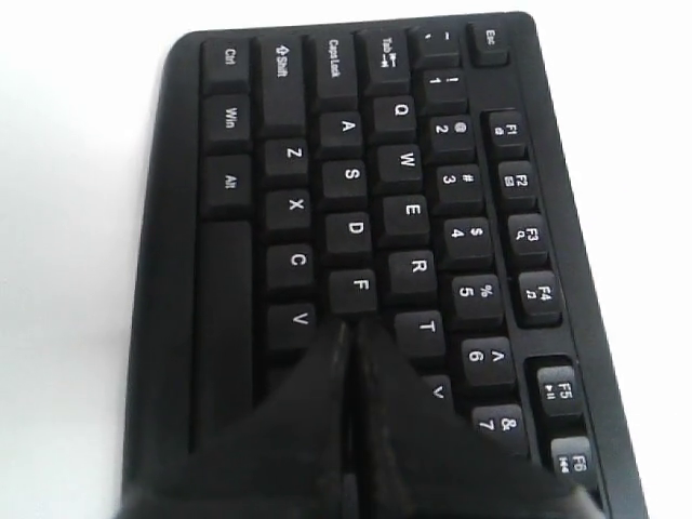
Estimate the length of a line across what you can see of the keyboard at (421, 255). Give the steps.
Real size ≈ 14.4 cm
Edges: (141, 236), (588, 267)
Size in pixels = √((588 - 141)² + (267 - 236)²) = 448 px
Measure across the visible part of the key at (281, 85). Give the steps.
Real size ≈ 1.5 cm
Edges: (260, 87), (303, 85)
Size in pixels = √((303 - 260)² + (87 - 85)²) = 43 px
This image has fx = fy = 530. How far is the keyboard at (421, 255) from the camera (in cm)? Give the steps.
Distance = focal length × real size / size in pixels = 530 × 14.4 / 448 = 17.0 cm
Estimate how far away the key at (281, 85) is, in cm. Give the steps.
Distance = focal length × real size / size in pixels = 530 × 1.5 / 43 = 18.5 cm
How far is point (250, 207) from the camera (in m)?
0.172
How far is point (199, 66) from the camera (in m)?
0.194
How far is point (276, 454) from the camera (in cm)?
6.3
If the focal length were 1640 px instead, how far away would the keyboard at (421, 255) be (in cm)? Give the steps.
Distance = focal length × real size / size in pixels = 1640 × 14.4 / 448 = 52.7 cm
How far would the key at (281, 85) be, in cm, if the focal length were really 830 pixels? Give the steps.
Distance = focal length × real size / size in pixels = 830 × 1.5 / 43 = 29.0 cm
